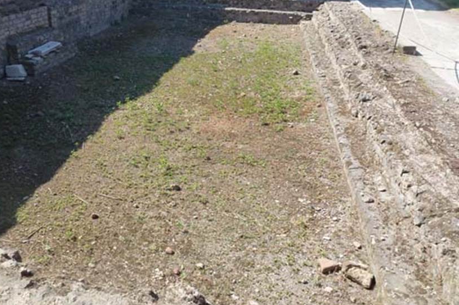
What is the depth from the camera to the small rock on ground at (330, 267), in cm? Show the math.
Edges: (317, 260), (341, 267)
Actual span across the view: about 19.5 cm
Span in the image = sqrt((341 - 317)^2 + (267 - 260)^2) = 25 px
Focal length: about 440 px
Depth = focal length * actual span / span in the image = 440 * 19.5 / 25 = 343.2 cm
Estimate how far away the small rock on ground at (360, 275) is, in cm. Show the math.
Edges: (343, 266), (375, 284)
Actual span across the view: about 27.3 cm
Span in the image = sqrt((375 - 343)^2 + (284 - 266)^2) = 37 px
Depth = focal length * actual span / span in the image = 440 * 27.3 / 37 = 324.6 cm
